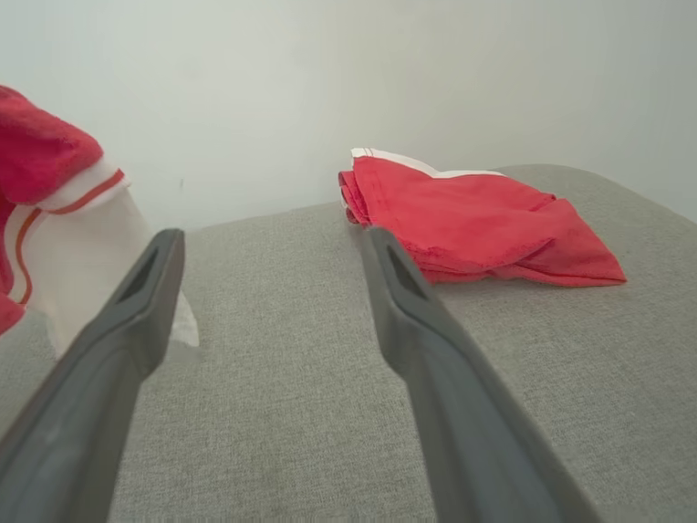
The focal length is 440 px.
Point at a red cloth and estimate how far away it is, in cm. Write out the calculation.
Pixel: (477, 224)
Opposite edges: (346, 205), (611, 254)
Span in the image = sqrt((611 - 346)^2 + (254 - 205)^2) = 269 px
Real span: about 17.1 cm
Distance from the camera = focal length * real span / span in the image = 440 * 17.1 / 269 = 28.0 cm
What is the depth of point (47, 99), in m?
0.526
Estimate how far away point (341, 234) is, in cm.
37.6
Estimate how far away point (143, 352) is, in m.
0.082
